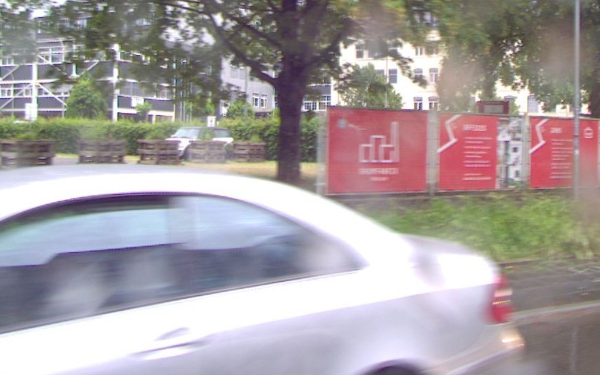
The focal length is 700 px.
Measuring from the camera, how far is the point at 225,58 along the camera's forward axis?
52.5 feet

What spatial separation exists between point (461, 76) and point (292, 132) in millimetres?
11671

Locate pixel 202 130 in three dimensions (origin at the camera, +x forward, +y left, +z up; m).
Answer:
(26.62, 3.79, 2.15)

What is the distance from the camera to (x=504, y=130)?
14.3 metres

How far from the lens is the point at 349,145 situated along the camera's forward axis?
40.0 ft

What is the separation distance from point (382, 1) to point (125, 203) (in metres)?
7.35

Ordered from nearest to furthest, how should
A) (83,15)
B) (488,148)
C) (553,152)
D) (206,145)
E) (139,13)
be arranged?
1. (488,148)
2. (553,152)
3. (83,15)
4. (139,13)
5. (206,145)

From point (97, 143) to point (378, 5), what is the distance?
13675mm

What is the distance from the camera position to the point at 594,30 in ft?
62.4

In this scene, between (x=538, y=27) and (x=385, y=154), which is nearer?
(x=385, y=154)

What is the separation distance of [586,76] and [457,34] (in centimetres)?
821

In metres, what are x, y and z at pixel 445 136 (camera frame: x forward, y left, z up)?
(13.46, -2.78, 0.95)

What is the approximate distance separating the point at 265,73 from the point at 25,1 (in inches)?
249

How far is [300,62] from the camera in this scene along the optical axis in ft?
48.4

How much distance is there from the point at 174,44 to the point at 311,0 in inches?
178

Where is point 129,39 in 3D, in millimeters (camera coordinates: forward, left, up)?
(17666, 4435, 3693)

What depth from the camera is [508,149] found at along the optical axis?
47.5 ft

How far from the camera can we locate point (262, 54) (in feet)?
58.3

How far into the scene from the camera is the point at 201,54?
1857cm

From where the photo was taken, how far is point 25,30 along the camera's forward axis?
697 inches

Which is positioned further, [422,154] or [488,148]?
[488,148]

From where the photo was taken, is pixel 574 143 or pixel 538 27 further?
pixel 538 27

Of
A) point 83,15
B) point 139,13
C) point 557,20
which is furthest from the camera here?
point 557,20
